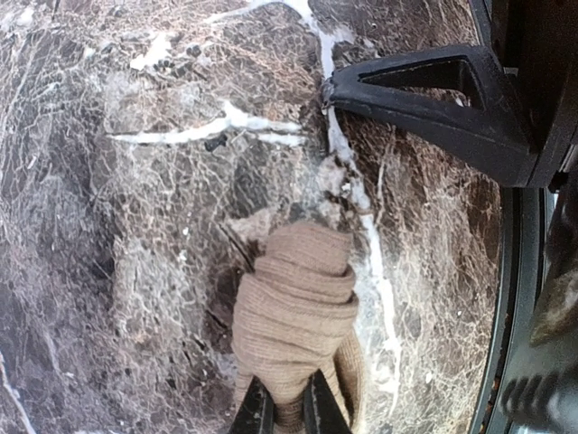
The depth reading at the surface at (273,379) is 3.0 inches.
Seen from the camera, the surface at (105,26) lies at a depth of 3.9 inches.
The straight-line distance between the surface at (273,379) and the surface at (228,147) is 3.1 inches.
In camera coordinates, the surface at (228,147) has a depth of 4.3 inches.
